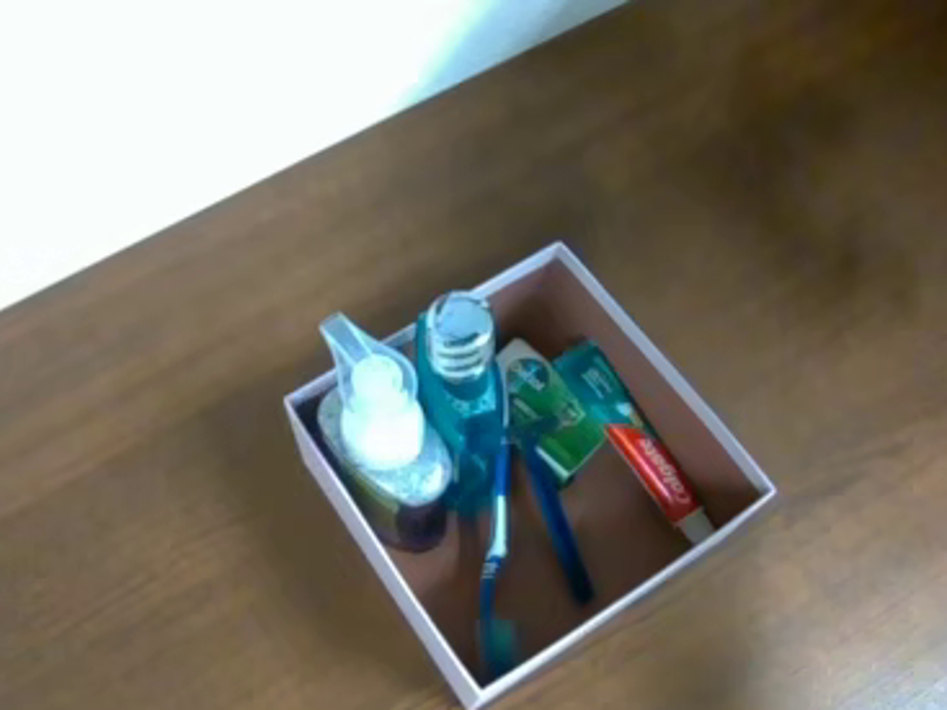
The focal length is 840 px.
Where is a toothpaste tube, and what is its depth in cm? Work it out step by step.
Position in the image: (587, 373)
Edges: (570, 349), (701, 541)
Apparent size = √((701 - 570)² + (541 - 349)²) = 232 px
Real size ≈ 14.1 cm
Depth = focal length · real size / apparent size = 840 · 14.1 / 232 = 51.1 cm
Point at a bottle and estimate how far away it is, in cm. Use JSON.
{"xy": [385, 447], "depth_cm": 41.1}
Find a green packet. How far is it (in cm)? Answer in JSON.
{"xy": [548, 409], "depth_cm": 52.4}
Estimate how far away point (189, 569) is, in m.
0.523
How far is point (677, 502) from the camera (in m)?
0.504
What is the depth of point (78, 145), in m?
0.523
